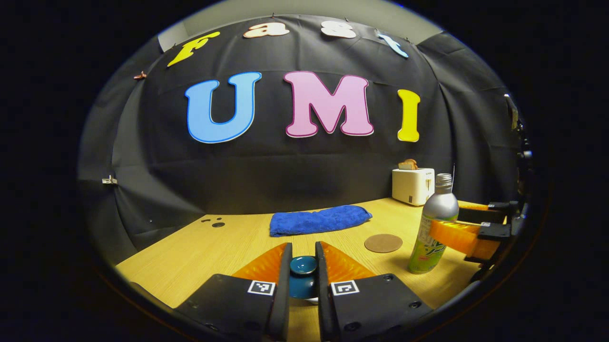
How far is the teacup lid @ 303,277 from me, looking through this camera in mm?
94
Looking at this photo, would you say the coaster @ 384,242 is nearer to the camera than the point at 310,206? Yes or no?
yes
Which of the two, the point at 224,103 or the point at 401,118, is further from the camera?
point at 401,118
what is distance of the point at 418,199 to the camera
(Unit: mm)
485
